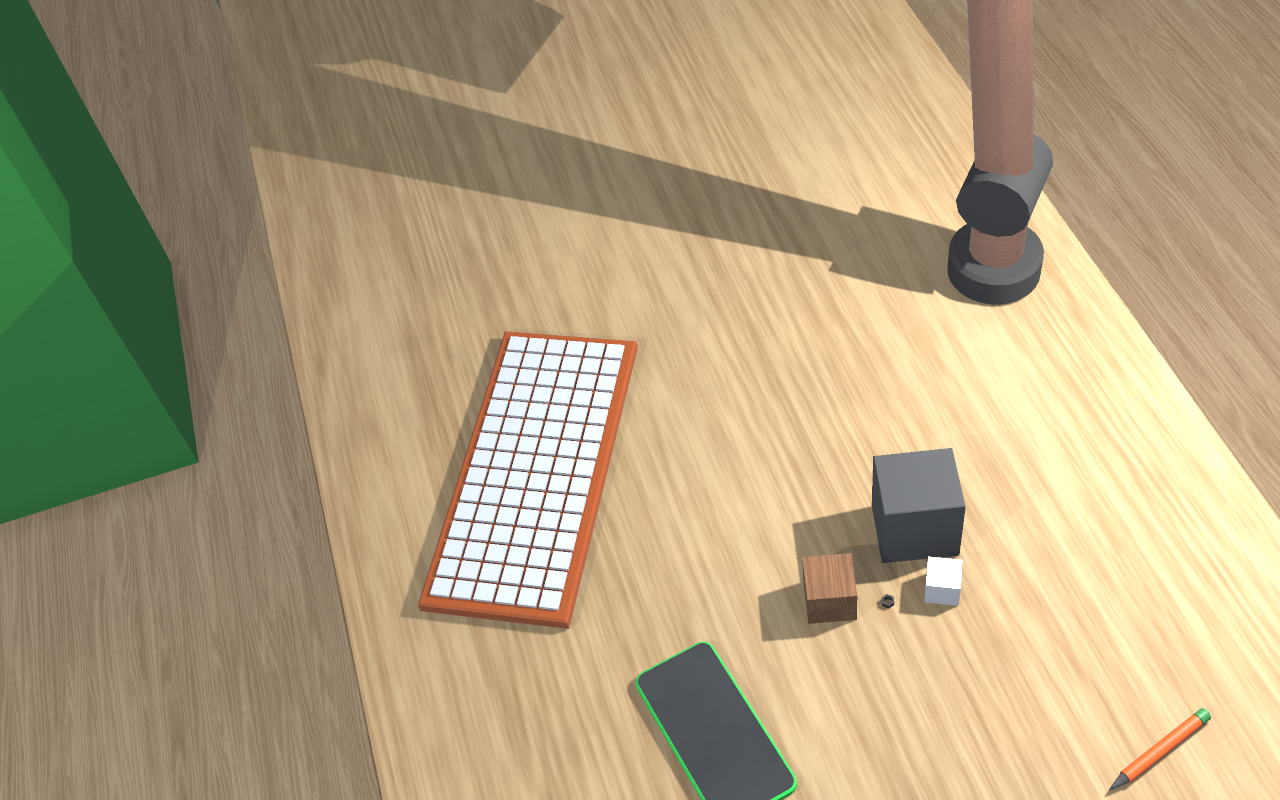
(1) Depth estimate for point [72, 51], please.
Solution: ~277.4 cm.
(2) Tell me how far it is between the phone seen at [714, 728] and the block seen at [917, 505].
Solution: ~23.6 cm.
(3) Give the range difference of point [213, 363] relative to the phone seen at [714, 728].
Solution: ~113.5 cm.
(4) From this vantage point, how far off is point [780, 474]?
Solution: ~124.6 cm.
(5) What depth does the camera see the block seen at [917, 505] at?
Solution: ~112.3 cm.
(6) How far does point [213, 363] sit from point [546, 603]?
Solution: ~123.7 cm.
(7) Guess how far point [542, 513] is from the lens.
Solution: ~122.9 cm.
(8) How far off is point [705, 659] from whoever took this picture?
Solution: ~113.7 cm.
